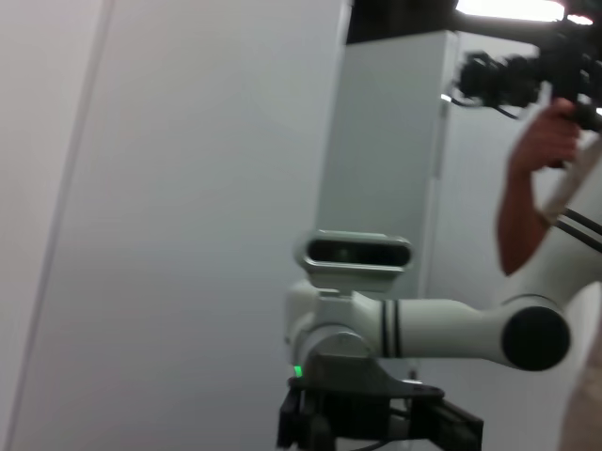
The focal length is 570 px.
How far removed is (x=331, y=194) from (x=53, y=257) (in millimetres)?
793

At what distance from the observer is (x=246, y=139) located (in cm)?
86.4

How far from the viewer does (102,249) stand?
0.811 meters

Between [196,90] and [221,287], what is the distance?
11.99 inches

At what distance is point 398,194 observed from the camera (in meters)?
1.402

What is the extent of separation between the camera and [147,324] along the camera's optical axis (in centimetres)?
79.5

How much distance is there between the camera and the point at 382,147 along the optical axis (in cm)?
144.3

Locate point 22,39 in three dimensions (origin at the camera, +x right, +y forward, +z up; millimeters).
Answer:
(-338, 716, 235)

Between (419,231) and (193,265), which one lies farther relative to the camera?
(419,231)

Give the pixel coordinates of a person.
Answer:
(546, 168)

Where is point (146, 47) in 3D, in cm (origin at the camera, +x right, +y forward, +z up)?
(-22.8, 88.4, 27.9)

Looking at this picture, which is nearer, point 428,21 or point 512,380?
point 512,380

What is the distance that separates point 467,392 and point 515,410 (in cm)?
11.2

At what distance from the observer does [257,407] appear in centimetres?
78.9

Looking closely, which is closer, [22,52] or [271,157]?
[22,52]

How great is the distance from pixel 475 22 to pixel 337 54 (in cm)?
350.9

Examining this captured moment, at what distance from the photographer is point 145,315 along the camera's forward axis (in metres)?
0.798

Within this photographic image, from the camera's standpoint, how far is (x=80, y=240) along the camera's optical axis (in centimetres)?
81.1
